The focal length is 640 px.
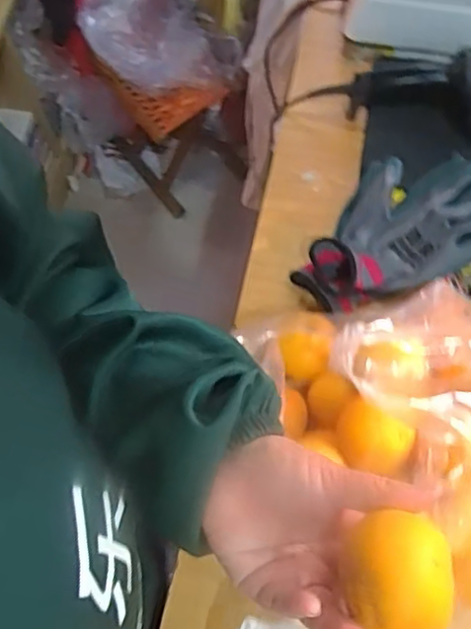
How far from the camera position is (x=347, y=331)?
1.441 ft

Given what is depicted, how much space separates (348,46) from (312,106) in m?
0.099

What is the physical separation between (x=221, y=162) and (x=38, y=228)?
1.473 m

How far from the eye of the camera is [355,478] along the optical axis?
32.0 centimetres

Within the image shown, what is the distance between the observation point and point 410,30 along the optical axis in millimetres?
739

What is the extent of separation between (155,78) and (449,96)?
3.019ft

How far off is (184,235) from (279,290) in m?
1.063

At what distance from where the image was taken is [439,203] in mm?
633

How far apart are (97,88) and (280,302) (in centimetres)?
127.9

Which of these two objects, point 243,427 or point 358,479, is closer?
point 358,479

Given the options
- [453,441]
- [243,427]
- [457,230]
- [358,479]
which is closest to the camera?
[358,479]

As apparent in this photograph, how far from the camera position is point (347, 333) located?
43.8 centimetres

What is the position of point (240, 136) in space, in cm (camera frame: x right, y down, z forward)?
(1.8, -46.1, 177.6)

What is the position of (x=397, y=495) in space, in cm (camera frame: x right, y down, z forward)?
(8.1, 9.0, 30.8)

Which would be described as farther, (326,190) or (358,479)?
(326,190)

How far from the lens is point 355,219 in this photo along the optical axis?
2.123 feet

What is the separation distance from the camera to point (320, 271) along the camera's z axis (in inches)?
24.43

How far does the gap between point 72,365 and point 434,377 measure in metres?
0.256

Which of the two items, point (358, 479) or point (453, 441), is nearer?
point (358, 479)

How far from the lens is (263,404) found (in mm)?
368

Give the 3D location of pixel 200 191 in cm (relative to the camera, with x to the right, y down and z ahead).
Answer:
(-8.8, -32.0, 177.6)

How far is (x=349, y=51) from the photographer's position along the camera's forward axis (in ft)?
2.567

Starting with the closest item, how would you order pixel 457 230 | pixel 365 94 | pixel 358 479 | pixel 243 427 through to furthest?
pixel 358 479 < pixel 243 427 < pixel 457 230 < pixel 365 94
